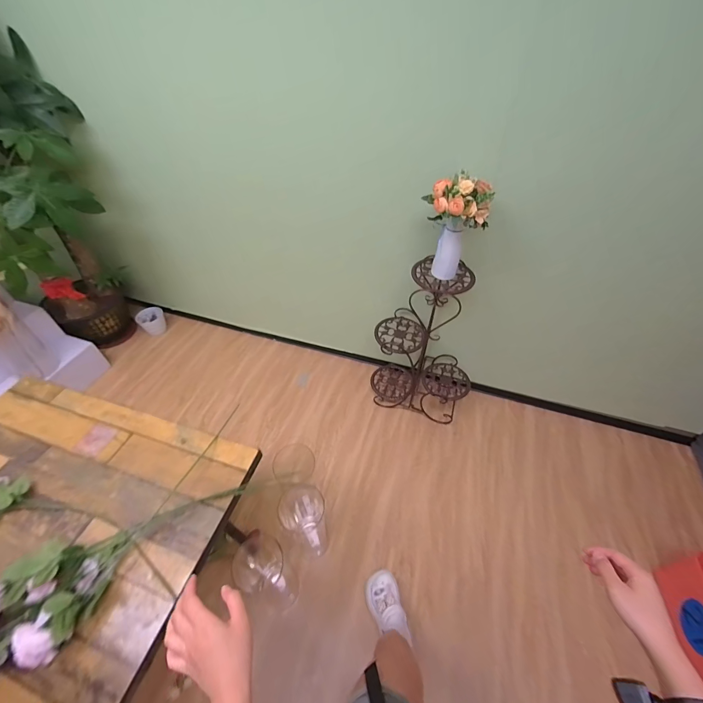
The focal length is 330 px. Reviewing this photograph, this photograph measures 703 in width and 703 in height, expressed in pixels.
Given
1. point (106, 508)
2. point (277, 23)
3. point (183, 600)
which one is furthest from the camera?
point (277, 23)

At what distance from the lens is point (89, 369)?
1.702m

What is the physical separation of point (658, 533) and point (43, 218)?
2.562m

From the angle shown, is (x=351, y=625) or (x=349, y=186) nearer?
(x=351, y=625)

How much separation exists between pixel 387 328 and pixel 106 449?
1080 millimetres

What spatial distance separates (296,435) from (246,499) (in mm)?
347

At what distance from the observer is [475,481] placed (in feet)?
4.584

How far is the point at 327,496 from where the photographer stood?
1399mm

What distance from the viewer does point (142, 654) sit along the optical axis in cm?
57.1

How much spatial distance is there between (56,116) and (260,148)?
79.5 centimetres

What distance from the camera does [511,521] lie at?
1.294 metres

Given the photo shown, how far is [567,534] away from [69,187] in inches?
91.34

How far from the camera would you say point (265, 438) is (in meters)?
1.559

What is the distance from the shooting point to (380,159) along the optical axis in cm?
138.7

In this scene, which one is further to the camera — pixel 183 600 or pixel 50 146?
pixel 50 146

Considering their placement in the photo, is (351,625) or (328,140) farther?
(328,140)

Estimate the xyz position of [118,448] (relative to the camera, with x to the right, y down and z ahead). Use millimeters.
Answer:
(-578, 241, 820)

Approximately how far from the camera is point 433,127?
120.3 centimetres

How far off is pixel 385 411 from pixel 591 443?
0.901 m

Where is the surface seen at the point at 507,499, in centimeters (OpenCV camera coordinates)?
(63.7, 60.3, 134.5)

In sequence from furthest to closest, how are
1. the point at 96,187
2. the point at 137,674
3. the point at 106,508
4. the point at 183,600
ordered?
the point at 96,187 > the point at 106,508 > the point at 137,674 > the point at 183,600

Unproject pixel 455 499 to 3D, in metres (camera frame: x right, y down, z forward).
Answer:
(0.428, 0.610, 1.360)

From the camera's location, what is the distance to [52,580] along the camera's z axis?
1.955 feet
